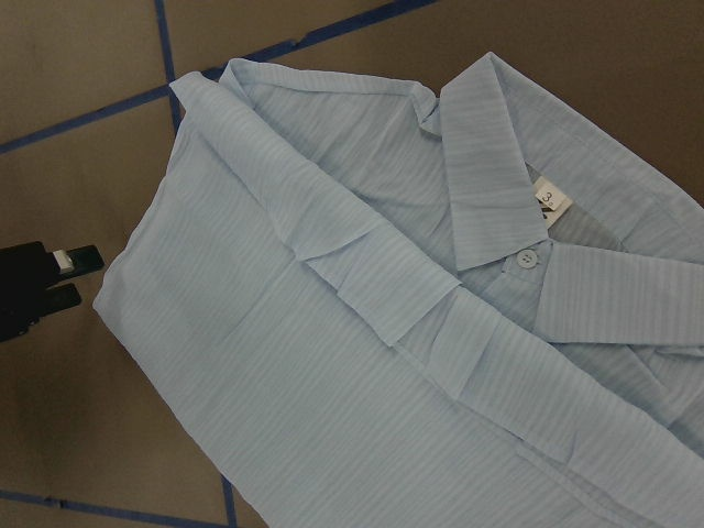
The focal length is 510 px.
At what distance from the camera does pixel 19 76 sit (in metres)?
0.524

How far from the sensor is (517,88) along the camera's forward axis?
313mm

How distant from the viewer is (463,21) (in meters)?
0.334

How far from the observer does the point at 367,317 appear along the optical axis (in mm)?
360

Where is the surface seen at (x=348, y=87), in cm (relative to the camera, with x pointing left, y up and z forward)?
(0.4, 12.6, 36.7)

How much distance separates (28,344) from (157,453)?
204 mm

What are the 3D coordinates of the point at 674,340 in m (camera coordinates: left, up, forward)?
(-0.176, -0.043, 0.279)

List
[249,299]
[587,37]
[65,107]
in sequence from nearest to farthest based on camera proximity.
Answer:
[587,37] → [249,299] → [65,107]

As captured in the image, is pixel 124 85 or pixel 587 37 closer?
pixel 587 37

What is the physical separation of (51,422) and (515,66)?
56.3cm

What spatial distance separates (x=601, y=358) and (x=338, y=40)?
27.8 centimetres

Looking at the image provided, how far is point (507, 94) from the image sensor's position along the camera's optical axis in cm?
31.6

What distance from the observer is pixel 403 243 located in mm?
343

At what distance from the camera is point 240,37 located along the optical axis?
405mm

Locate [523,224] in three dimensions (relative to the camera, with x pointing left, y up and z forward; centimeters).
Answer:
(-10.5, 2.3, 31.6)

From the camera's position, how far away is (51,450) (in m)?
0.545

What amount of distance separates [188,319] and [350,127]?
0.717ft

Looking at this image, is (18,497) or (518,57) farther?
(18,497)

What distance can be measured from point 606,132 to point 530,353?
14.2 cm

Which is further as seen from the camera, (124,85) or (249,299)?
(124,85)

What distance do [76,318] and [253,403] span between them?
0.738ft

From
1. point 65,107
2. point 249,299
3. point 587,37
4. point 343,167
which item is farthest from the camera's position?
point 65,107

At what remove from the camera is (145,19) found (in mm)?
446
